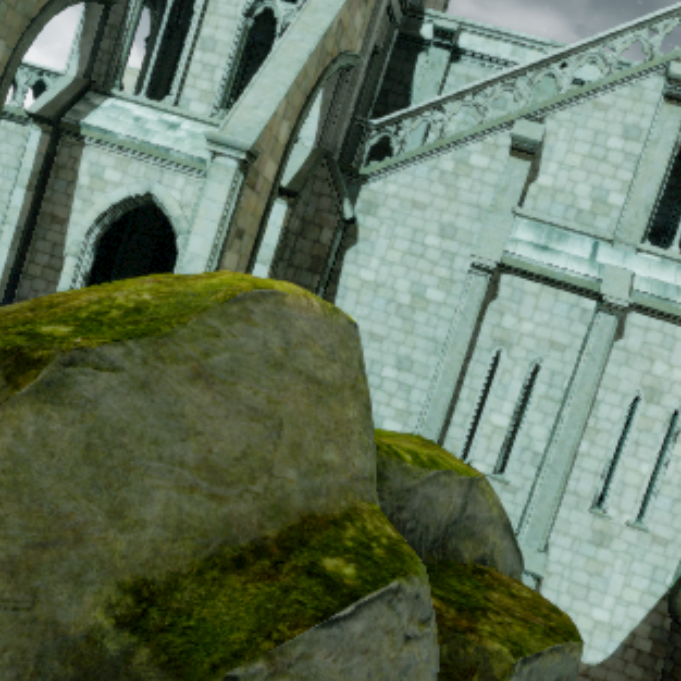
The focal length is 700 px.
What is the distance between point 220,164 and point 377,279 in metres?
6.23

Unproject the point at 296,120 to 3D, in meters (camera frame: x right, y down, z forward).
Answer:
(-0.92, -4.73, 15.42)

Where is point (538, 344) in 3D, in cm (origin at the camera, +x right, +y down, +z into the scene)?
(483, 14, 1673)

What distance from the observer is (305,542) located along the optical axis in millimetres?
5530

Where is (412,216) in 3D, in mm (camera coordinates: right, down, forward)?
(1923, -3232, 18479)

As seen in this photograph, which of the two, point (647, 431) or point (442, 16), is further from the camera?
point (442, 16)

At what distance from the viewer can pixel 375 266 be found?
18.6m

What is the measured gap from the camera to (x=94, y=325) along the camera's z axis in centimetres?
594

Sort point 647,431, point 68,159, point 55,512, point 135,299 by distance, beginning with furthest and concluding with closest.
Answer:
point 68,159, point 647,431, point 135,299, point 55,512

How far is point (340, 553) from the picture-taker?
18.0ft

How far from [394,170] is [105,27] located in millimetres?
8879

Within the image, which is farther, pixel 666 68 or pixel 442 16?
pixel 442 16

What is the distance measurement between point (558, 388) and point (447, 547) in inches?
360

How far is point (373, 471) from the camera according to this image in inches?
261

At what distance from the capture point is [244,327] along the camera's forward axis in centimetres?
608

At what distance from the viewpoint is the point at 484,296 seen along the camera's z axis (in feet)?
54.0

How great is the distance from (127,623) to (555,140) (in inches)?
651

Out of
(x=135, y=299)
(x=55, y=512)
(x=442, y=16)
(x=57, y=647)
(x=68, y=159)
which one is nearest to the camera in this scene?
(x=57, y=647)

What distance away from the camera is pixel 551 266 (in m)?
16.5

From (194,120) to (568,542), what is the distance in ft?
47.3

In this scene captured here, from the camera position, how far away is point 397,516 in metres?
7.66

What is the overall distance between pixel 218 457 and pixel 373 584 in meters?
1.54

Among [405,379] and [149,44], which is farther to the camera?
[149,44]
